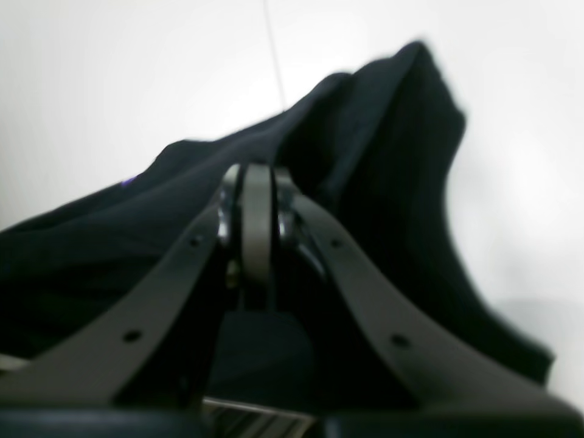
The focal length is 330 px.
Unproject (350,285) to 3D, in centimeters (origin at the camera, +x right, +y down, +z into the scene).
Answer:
(1.2, 1.4, 7.1)

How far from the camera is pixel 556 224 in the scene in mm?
185

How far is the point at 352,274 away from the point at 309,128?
145 mm

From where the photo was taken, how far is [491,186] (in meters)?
0.20

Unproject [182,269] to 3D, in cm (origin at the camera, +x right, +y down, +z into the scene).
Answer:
(-2.5, 1.1, 7.4)

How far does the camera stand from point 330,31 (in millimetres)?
228

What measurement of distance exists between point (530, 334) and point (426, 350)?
17.4 cm

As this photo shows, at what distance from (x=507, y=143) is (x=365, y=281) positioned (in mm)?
166

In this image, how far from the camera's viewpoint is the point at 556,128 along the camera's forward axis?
0.602ft

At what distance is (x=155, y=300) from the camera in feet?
0.21

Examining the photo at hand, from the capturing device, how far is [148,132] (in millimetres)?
302

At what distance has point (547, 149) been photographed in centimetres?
18.5

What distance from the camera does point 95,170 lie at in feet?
1.11

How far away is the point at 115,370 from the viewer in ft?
0.16

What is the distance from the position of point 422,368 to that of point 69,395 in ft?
0.17

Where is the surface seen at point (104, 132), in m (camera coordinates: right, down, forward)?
(-0.194, -0.090, 0.330)
